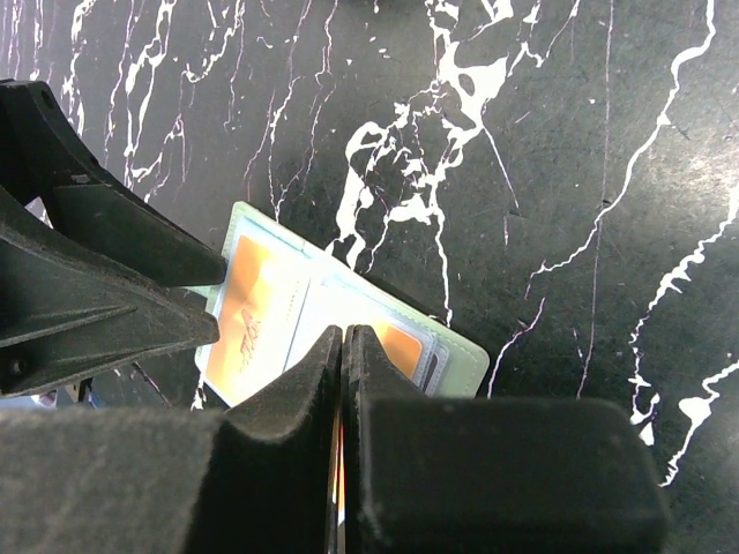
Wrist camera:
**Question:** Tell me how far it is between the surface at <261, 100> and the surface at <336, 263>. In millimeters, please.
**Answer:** about 97 millimeters

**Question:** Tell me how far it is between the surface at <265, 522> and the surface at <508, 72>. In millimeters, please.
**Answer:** about 153 millimeters

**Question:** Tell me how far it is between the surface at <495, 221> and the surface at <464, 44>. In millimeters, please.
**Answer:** about 65 millimeters

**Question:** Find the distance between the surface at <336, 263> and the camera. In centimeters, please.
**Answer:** about 20.3 centimeters

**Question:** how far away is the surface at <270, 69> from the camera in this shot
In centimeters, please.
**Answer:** about 22.4 centimeters

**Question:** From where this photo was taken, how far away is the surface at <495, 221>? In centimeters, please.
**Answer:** about 15.9 centimeters

